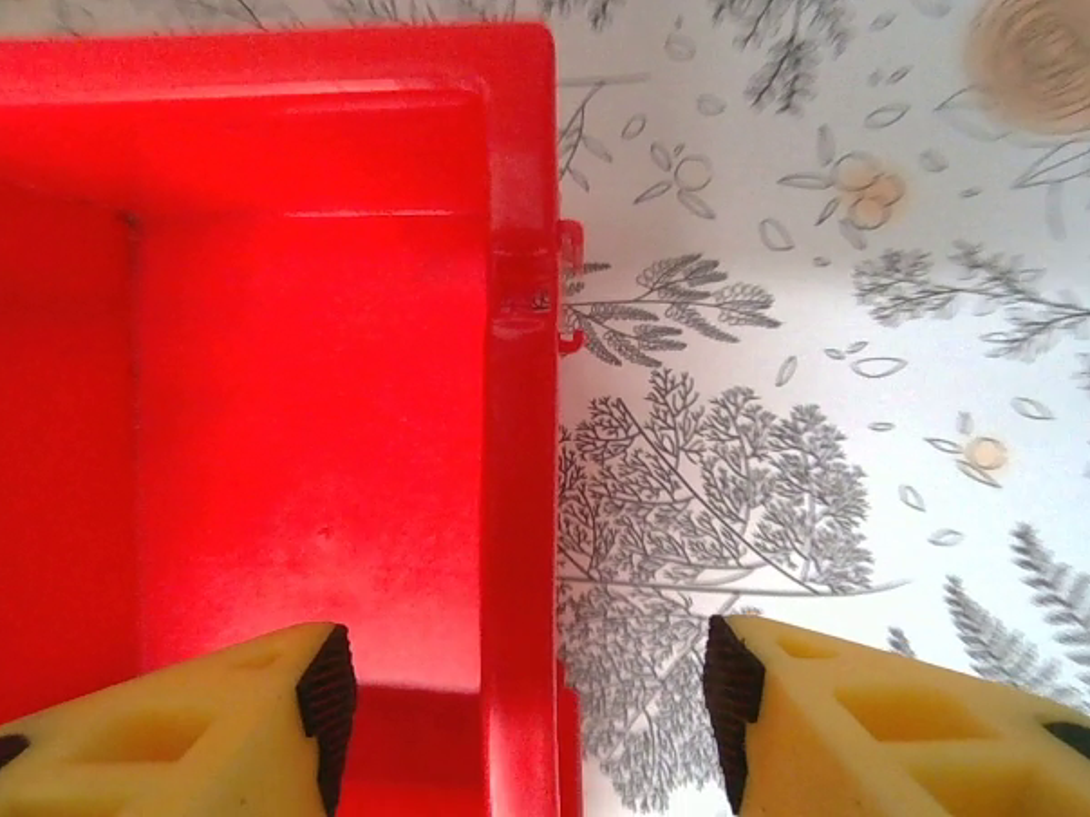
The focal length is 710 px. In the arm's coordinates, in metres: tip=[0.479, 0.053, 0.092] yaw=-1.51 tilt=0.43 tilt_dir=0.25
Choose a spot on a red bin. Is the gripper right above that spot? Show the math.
Red bin: pixel (521, 420)
Where the gripper would land: (530, 648)
Gap right in the picture ≈ 0.000 m
Gap up in the picture ≈ 0.030 m
Picture right, in the arm's axes = (cos(yaw), sin(yaw)) = (cos(-1.51), sin(-1.51)) = (0.061, -0.998)
Picture up, in the arm's axes = (-sin(yaw), cos(yaw)) = (0.998, 0.061)
Move = gap right × picture right + gap up × picture up = 0.000 × (0.061, -0.998) + 0.030 × (0.998, 0.061) = (0.030, 0.002) m
Target = tip + move = (0.479, 0.053) + (0.030, 0.002) = (0.509, 0.055) m
Length of the move = √(0.030² + 0.002²) = 0.030 m
Lined up (within 0.02 m)? 0.030 ≥ 0.02, so no
